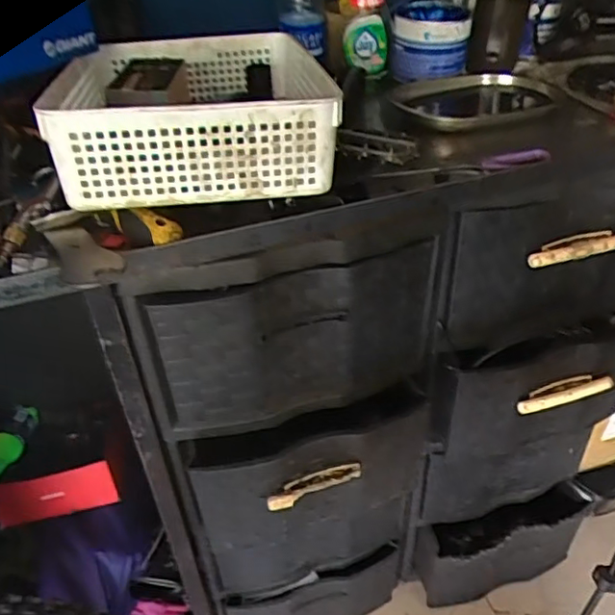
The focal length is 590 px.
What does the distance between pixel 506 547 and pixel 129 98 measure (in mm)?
902

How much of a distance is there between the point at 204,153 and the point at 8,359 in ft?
2.38

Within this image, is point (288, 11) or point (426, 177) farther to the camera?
point (288, 11)

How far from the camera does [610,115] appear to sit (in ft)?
2.47

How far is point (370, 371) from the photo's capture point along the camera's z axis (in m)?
0.70

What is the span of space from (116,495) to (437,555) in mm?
540

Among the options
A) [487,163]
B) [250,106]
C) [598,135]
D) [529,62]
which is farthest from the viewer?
[529,62]

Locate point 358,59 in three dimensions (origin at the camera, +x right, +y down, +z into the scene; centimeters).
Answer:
(6.9, -33.5, 80.0)

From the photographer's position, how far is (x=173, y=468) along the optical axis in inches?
27.54

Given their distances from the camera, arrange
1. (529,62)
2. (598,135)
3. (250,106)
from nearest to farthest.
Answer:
(250,106), (598,135), (529,62)

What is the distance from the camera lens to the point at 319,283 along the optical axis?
59.7 centimetres

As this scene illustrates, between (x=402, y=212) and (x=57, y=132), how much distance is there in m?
0.31

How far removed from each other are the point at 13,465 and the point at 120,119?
75.4cm

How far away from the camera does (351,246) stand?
586mm

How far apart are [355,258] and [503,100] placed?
44.1 cm

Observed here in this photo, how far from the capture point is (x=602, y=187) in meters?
0.66

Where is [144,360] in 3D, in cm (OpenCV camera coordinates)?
(-16.3, 5.3, 59.5)

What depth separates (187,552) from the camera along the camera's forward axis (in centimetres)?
81.1

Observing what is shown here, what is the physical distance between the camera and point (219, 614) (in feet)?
3.20

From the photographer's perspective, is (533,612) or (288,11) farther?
(533,612)

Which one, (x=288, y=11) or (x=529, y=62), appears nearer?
(x=288, y=11)

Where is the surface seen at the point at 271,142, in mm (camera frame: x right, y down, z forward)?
(-29, -134, 484)

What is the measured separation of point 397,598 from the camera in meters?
1.10
